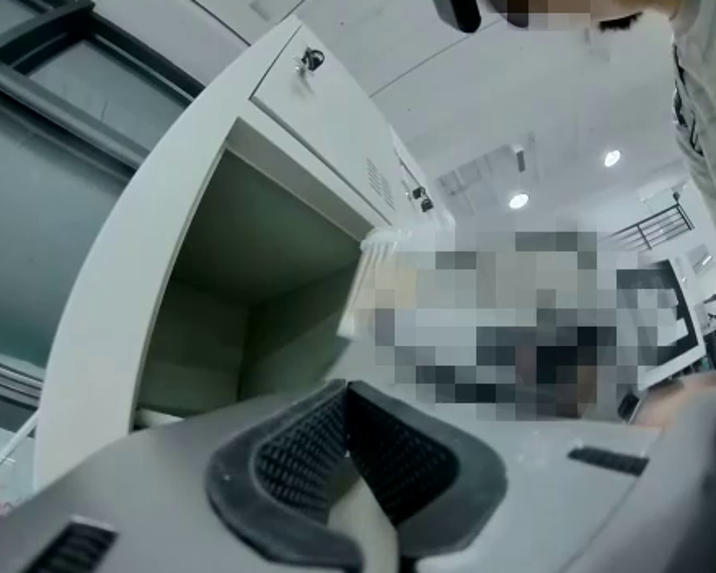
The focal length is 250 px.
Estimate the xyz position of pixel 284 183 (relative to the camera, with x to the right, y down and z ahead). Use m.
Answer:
(-0.064, -0.090, 0.199)

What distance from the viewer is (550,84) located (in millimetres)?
1248

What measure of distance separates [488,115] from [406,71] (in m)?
0.740

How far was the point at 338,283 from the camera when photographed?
40.3 centimetres

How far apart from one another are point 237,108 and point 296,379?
37.7 cm

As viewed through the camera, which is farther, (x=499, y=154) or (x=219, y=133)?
(x=499, y=154)

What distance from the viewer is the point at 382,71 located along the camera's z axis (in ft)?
4.283

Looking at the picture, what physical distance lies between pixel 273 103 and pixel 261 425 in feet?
0.768

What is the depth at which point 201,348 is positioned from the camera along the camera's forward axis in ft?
1.427

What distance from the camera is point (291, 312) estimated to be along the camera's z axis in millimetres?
460

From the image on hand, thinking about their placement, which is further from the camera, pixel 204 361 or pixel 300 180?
pixel 204 361

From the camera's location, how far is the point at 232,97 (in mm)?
140

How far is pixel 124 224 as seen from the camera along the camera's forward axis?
7.3cm

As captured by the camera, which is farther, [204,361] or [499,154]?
[499,154]

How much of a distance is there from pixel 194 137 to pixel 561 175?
16.191 feet

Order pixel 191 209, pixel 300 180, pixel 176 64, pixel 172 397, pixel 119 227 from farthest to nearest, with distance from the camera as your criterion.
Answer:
pixel 176 64, pixel 172 397, pixel 300 180, pixel 191 209, pixel 119 227

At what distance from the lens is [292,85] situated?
21.3cm

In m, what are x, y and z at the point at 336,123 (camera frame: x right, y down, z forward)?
(-0.026, -0.209, 0.277)

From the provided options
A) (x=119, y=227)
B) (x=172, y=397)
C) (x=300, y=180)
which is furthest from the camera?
(x=172, y=397)

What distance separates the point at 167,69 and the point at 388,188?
1.386 m

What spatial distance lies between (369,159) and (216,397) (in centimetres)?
51.6

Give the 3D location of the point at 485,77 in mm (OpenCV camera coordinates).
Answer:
(932, -1474, 1308)

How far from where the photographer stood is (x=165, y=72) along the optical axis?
758mm
